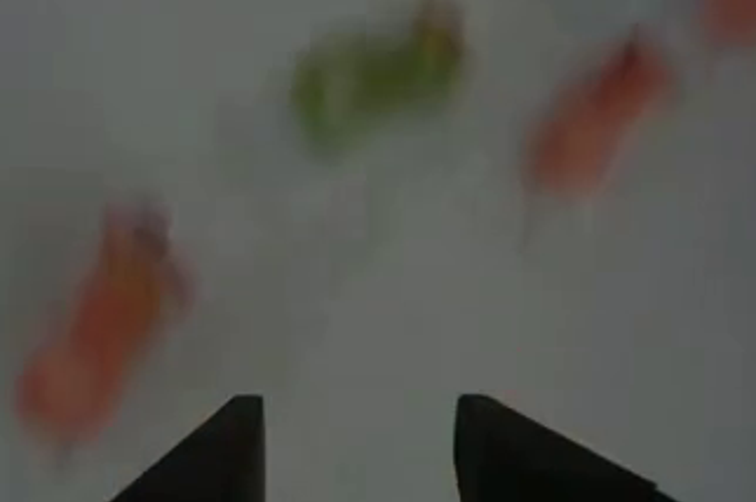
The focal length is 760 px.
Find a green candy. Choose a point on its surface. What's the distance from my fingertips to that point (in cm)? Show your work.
Where the fingertips would meet: at (367, 425), depth ≈ 11.0 cm
Green candy: at (372, 78), depth ≈ 19.5 cm
Forward = object depth - fingertip depth = 19.5 - 11.0 = 8.5 cm
Right of the fingertips ≈ 0.9 cm
Down from the fingertips ≈ -7.4 cm
Distance = sqrt(forward^2 + right^2 + down^2) = sqrt(8.5^2 + 0.9^2 + (-7.4)^2) = 11.3 cm
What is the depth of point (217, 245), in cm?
19.2
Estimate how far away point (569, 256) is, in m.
0.224
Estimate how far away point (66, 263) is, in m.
0.182
